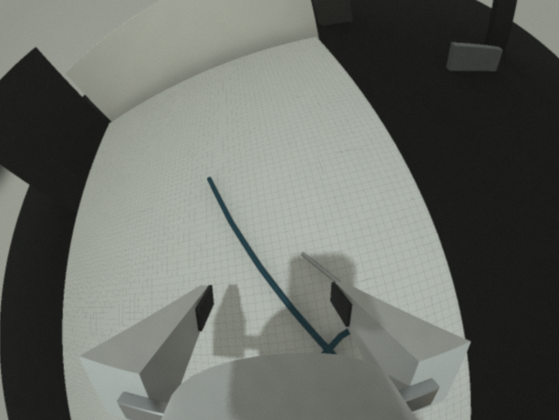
* **real distance point [450, 262] to point [234, 78]:** 37.5 inches.
* **camera depth of point [234, 78]:** 15.6 inches.
* **depth of point [260, 208]:** 10.0 inches.
* **point [450, 88] depth:** 44.0 inches.
